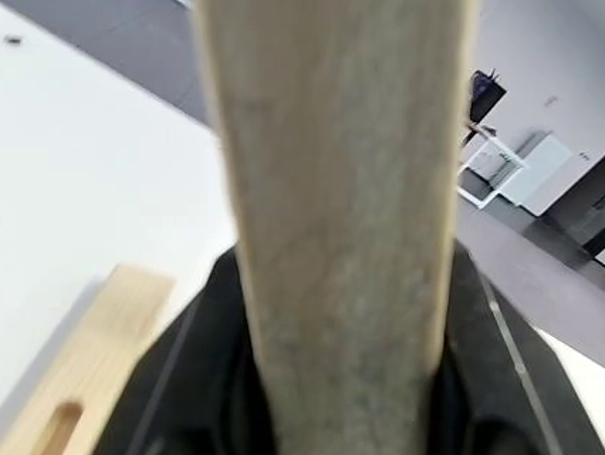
quick q: the surface at x=399, y=225 under 1 inch from the cam? Write 1 for yes and 0 for no.

0

quick q: the surface at x=372, y=427 under 6 inches from the cam? Write 1 for yes and 0 for no.

1

quick q: the surface at x=301, y=421 under 4.8 inches from the cam? Write 1 for yes and 0 for no.

1

quick q: the surface at x=402, y=438 under 2 inches from the cam? Write 1 for yes and 0 for no.

0

quick q: the surface at x=382, y=334 under 1 inch from the cam? Write 1 for yes and 0 for no.

0

quick q: the surface at x=438, y=384 under 5 inches from the cam? Write 1 for yes and 0 for no.

1

camera to the surface at x=247, y=314 distance pls

2.4 inches

